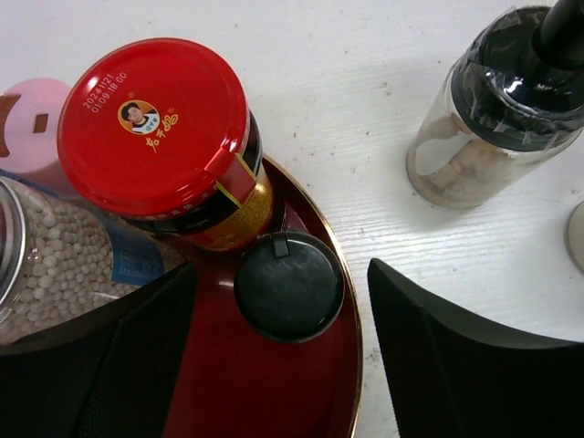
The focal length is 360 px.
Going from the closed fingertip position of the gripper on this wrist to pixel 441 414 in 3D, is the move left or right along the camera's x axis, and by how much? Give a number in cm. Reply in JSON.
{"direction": "right", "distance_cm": 3.7}

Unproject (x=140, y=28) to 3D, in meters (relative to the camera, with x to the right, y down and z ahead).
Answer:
(-0.129, -0.163, 0.299)

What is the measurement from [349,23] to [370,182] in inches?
5.28

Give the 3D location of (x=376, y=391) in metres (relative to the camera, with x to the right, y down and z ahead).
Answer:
(0.051, 0.104, 0.219)

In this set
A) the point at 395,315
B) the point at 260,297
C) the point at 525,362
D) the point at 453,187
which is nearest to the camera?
the point at 525,362

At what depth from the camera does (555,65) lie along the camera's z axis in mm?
130

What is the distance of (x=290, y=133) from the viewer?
265 millimetres

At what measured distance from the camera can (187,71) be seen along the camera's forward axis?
121mm

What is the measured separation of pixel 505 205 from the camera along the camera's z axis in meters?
0.239

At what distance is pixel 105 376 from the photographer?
79 mm

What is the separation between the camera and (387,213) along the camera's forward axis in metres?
0.245

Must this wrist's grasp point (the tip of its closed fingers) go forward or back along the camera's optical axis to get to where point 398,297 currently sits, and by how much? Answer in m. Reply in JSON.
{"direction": "back", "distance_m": 0.042}

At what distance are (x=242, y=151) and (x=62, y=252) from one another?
0.238ft

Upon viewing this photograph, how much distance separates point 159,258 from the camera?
199mm

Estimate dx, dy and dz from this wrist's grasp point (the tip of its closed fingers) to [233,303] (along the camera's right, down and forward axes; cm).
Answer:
(-3.5, 3.4, 8.6)

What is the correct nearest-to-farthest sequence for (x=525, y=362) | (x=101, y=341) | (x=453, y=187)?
(x=525, y=362)
(x=101, y=341)
(x=453, y=187)

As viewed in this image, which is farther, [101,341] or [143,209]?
[143,209]

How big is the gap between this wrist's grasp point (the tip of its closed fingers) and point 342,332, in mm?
93

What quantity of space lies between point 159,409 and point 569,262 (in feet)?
0.820

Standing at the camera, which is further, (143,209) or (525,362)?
(143,209)

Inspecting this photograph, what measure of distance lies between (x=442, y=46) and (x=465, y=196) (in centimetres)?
13.0

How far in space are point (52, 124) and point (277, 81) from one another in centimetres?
16.7

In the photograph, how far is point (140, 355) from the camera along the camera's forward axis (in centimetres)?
9.6

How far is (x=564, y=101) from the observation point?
135 millimetres

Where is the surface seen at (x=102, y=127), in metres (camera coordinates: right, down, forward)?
(-0.064, -0.032, 0.119)

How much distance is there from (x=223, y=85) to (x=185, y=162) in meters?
0.030

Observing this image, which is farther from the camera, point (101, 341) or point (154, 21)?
point (154, 21)
